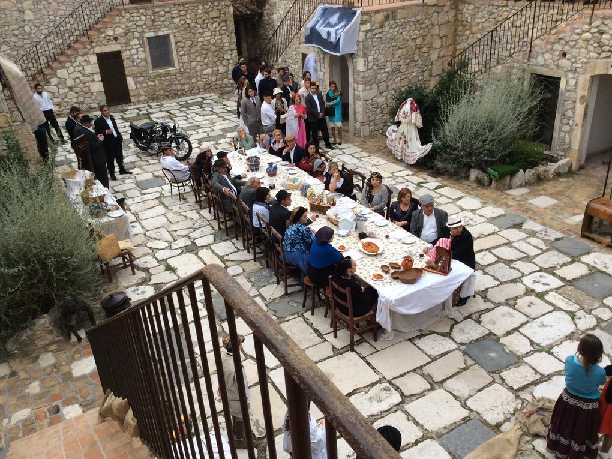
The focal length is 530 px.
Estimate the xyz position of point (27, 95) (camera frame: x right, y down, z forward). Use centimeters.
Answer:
(-523, -251, 1003)

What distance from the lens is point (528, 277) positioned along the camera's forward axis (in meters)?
7.48

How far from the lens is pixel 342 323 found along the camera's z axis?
6.31 m

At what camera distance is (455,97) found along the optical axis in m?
11.8

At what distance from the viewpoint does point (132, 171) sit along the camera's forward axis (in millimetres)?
12144

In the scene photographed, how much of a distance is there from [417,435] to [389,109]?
31.6 feet

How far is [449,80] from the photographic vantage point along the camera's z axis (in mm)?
12160

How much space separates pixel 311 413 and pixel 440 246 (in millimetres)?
2558

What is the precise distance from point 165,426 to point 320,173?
22.8ft

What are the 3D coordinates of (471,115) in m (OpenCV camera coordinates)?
(3.28, -2.26, 10.61)

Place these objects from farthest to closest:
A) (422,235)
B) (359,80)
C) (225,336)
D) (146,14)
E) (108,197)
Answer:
1. (146,14)
2. (359,80)
3. (108,197)
4. (422,235)
5. (225,336)

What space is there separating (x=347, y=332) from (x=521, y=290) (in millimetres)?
2514

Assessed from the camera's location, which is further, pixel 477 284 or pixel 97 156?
pixel 97 156

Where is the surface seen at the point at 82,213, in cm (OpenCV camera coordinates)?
(-324, -23, 775)

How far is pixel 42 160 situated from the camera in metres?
10.4

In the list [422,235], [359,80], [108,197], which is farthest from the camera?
[359,80]

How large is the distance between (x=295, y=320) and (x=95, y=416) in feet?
9.68

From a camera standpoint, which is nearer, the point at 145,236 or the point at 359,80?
the point at 145,236

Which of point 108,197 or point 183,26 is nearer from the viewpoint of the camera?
point 108,197

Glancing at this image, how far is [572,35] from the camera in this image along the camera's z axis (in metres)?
10.3

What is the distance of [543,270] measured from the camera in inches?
301

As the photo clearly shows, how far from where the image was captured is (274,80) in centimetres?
1374

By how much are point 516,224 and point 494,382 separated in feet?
13.0
